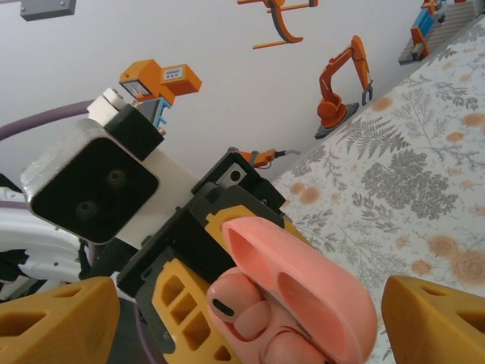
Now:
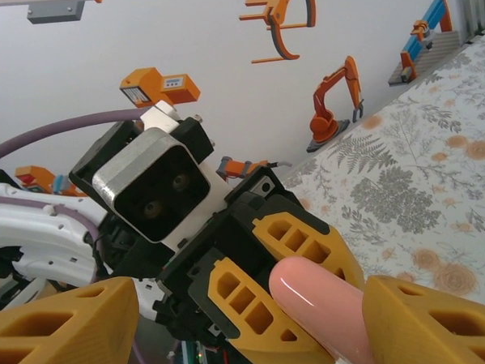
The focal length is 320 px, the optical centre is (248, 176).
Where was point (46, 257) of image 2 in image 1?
[51, 258]
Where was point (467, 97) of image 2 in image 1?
[484, 71]
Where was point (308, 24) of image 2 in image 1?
[310, 4]
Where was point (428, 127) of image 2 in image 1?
[442, 106]
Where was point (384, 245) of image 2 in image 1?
[397, 232]
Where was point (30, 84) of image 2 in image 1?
[29, 84]
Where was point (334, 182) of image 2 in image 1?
[344, 168]
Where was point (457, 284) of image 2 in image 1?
[478, 272]
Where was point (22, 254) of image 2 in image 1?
[27, 256]
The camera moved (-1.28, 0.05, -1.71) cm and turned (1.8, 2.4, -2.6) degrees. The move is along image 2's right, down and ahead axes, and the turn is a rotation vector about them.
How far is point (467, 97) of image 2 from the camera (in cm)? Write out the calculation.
Match in image 1: (484, 71)
Lens distortion: small
With the camera's turn undone = (484, 71) rotated by (-1.8, -2.4, 2.6) degrees = (466, 95)
Shift in y = 95 - 97 = -2 px, too small to triangulate
Depth: about 57.4 cm
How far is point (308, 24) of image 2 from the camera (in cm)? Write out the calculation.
Match in image 1: (310, 4)
Lens distortion: small
With the camera's turn undone = (310, 4) rotated by (-1.8, -2.4, 2.6) degrees = (303, 21)
Shift in x = 303 - 308 = -5 px, too small to triangulate
Depth: about 63.5 cm
